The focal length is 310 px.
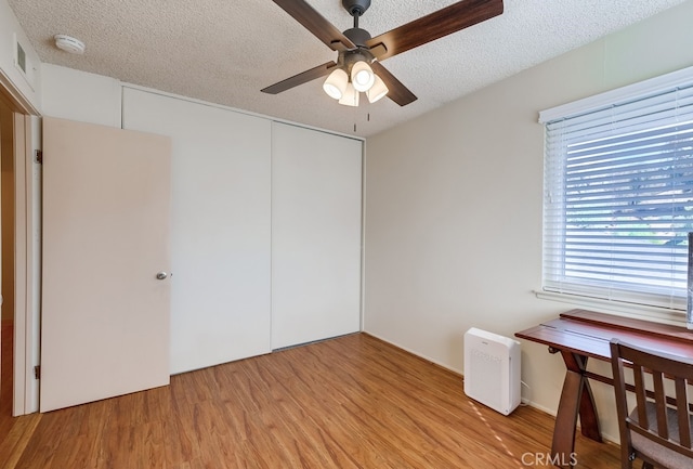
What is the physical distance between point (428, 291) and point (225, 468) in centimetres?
223

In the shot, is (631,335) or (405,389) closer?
(631,335)

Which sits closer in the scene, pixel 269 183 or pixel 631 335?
pixel 631 335

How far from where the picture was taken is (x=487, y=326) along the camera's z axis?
2621 mm

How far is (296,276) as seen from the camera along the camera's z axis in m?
3.58

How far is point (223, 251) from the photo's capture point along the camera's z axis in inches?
120

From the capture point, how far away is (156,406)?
7.64 ft

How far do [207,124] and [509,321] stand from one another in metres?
3.23

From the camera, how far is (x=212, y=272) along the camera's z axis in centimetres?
300

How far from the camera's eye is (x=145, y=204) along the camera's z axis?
253cm

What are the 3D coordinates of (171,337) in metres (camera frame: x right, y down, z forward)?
(-1.60, 0.94, 2.81)

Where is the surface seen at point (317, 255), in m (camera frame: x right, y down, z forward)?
(-0.35, 0.25, 3.75)

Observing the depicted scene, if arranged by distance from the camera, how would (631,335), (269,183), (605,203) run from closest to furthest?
1. (631,335)
2. (605,203)
3. (269,183)

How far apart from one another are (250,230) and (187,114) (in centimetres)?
123

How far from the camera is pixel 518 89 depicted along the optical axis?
7.91 feet

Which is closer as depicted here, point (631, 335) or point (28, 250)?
point (631, 335)

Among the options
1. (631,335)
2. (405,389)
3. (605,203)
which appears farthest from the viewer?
(405,389)

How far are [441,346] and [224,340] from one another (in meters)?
2.16

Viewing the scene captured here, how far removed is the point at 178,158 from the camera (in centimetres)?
282

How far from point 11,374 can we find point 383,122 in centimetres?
429

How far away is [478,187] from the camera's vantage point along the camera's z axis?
2717 millimetres

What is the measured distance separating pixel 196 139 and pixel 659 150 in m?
3.48

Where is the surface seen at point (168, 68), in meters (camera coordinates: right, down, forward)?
(-1.38, -1.29, 2.38)
